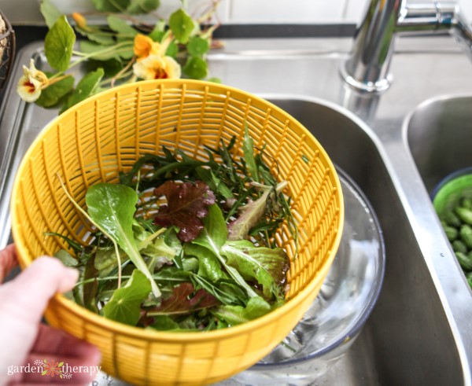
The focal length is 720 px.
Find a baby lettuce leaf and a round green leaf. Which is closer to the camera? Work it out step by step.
Baby lettuce leaf: pixel (118, 220), depth ≈ 57.0 cm
Round green leaf: pixel (60, 44), depth ≈ 63.8 cm
Compare the depths: 57.0 < 63.8
Closer: baby lettuce leaf
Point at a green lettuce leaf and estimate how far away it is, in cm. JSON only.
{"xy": [128, 300], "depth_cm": 51.0}
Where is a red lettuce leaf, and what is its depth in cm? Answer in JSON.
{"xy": [184, 301], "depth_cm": 54.5}
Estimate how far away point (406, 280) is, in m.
0.652
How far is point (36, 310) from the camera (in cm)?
43.6
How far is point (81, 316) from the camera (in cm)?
44.4
